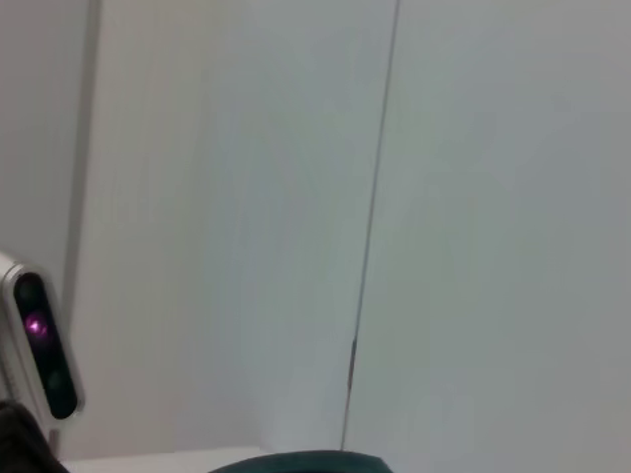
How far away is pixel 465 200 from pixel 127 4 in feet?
2.670

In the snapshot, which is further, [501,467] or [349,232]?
[349,232]

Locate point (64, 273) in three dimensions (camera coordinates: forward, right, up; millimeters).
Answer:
(1424, -433, -65)

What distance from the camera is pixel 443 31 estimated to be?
2.187 ft

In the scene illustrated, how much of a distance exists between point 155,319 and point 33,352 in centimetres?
70.8

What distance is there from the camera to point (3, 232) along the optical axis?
1.379 m

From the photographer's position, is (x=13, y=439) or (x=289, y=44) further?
(x=289, y=44)

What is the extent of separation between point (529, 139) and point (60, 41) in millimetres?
1016

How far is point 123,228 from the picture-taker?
123.7 centimetres

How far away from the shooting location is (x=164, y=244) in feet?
3.643

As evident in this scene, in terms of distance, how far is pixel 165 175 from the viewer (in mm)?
1116

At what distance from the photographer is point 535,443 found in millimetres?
573

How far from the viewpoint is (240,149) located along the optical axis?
3.089 feet

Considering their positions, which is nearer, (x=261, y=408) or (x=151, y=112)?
(x=261, y=408)

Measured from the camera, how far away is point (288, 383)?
0.841m

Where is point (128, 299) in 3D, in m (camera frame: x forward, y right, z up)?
(1.209, -0.276, -0.093)

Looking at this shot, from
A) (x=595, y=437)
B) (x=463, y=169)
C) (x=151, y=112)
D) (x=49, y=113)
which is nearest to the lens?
(x=595, y=437)

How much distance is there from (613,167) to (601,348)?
0.120 meters

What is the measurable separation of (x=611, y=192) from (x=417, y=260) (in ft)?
0.643

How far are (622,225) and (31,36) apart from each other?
112.1 cm

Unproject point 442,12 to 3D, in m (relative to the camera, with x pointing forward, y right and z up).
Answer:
(0.669, 0.105, 0.184)

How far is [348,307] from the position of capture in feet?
2.493

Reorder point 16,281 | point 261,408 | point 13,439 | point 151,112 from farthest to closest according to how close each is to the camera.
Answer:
point 151,112
point 261,408
point 16,281
point 13,439
